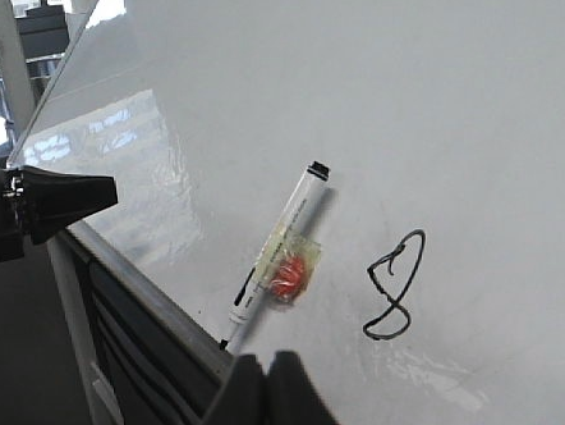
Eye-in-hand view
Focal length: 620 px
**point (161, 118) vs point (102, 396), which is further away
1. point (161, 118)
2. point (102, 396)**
2

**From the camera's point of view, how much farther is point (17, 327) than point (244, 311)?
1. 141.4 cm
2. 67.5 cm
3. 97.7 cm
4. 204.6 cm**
2

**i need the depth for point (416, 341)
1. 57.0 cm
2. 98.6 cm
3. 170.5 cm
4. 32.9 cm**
4

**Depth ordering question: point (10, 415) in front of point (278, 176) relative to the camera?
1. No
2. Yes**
1

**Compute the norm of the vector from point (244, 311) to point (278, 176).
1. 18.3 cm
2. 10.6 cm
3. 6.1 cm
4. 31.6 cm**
2

